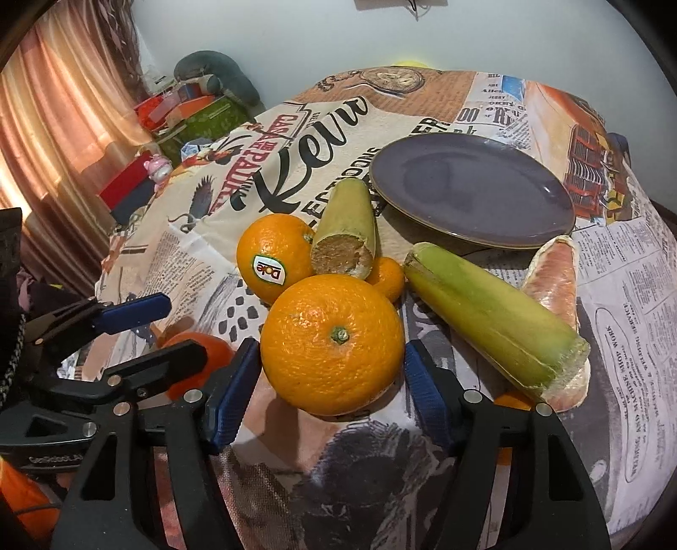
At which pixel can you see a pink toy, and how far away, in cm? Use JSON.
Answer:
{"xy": [157, 167], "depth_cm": 70.1}

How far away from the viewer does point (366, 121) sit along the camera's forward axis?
328 mm

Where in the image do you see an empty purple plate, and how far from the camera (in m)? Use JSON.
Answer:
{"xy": [474, 191], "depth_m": 0.196}

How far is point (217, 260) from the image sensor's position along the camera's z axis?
0.726ft

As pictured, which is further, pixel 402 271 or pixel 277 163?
pixel 277 163

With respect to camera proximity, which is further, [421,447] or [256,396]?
[256,396]

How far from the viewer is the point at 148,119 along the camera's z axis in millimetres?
1011

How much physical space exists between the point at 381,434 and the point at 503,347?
0.221 ft

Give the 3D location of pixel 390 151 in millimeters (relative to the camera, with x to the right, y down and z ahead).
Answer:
(60, -127, 233)

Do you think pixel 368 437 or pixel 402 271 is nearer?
pixel 368 437

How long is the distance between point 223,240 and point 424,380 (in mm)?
215

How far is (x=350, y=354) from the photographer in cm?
9.4

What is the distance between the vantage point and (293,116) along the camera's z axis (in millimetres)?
387

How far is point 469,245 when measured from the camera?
16.8 centimetres

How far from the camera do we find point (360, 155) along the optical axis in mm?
277

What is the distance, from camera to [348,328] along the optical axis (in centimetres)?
9.8

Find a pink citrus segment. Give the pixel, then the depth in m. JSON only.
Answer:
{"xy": [554, 275], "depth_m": 0.108}

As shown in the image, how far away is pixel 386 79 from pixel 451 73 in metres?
0.16

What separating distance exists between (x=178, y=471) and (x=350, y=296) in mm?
87

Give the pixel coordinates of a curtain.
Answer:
(64,127)

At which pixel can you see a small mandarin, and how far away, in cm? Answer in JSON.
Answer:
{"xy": [387, 275], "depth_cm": 14.2}

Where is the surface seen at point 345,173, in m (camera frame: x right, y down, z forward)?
(0.016, -0.111, 0.255)
